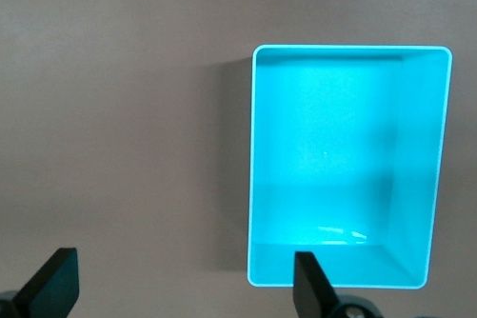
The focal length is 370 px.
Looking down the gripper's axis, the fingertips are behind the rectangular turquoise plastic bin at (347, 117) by 39 cm.
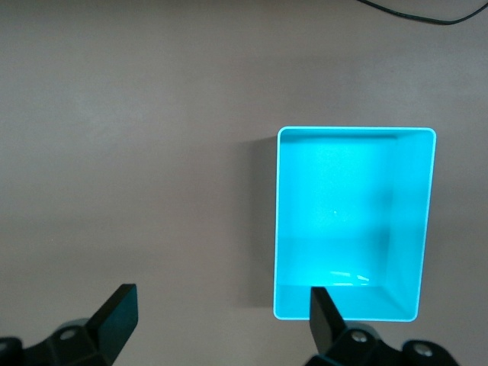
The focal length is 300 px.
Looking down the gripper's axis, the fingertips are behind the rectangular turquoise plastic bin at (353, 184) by 39 cm.
